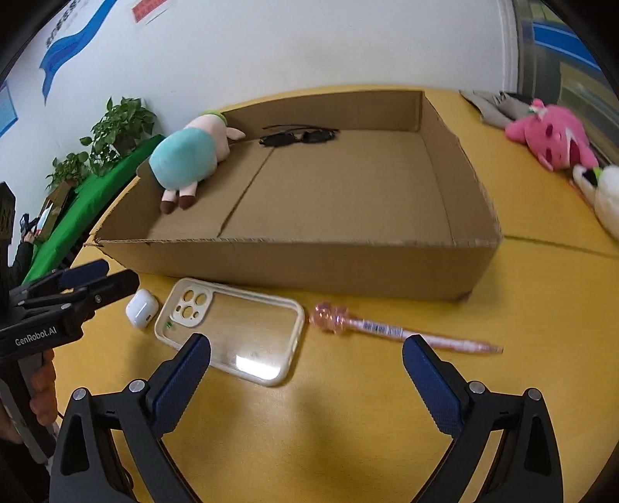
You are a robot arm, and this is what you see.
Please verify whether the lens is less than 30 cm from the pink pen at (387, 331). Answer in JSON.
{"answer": true}
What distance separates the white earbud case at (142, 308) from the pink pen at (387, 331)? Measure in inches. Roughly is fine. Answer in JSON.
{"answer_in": 10}
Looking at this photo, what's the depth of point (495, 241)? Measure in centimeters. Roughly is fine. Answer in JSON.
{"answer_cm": 11}
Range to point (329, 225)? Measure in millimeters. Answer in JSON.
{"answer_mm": 245}
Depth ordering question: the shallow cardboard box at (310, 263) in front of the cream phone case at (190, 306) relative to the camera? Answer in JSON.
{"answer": true}
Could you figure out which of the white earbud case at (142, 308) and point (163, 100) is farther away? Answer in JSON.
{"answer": "point (163, 100)"}
